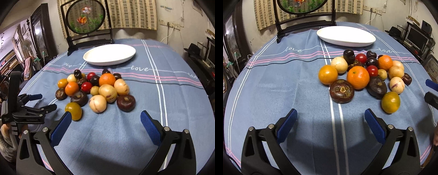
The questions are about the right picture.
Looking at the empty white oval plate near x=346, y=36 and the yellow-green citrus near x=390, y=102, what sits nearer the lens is the yellow-green citrus.
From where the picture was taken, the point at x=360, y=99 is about 14.0 centimetres away.
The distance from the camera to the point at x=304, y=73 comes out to 18.4 centimetres.
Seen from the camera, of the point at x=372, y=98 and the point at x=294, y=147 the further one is the point at x=372, y=98.
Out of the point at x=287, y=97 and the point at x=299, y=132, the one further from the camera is the point at x=287, y=97.
